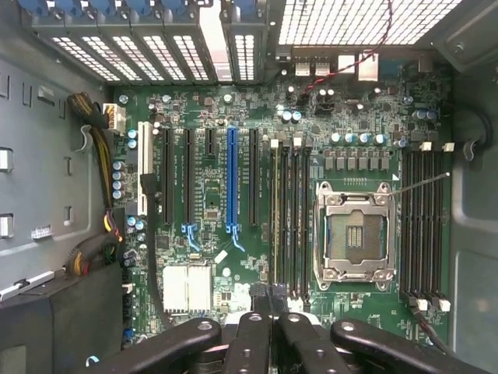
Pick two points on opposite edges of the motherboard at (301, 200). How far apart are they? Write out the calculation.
Physical span ≈ 31.7 cm
Edge pixels: (114, 198), (449, 203)
Span in pixels = √((449 − 114)² + (203 − 198)²) = 335 px
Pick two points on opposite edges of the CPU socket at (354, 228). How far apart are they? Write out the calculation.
Physical span ≈ 8.3 cm
Edge pixels: (354, 192), (354, 281)
Span in pixels = 281 − 192 = 89 px
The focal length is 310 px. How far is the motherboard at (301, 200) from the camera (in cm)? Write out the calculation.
Depth = focal length × physical span ÷ span in pixels = 310 × 31.7 ÷ 335 = 29.3 cm
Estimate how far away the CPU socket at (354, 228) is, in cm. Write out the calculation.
Depth = focal length × physical span ÷ span in pixels = 310 × 8.3 ÷ 89 = 28.9 cm
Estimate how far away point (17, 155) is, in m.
0.19
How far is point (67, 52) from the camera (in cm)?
21.8
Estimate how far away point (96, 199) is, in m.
0.28
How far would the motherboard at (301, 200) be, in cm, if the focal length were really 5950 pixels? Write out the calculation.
Depth = focal length × physical span ÷ span in pixels = 5950 × 31.7 ÷ 335 = 563.0 cm
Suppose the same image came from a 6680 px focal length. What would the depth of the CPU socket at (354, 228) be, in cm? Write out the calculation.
Depth = focal length × physical span ÷ span in pixels = 6680 × 8.3 ÷ 89 = 623.0 cm
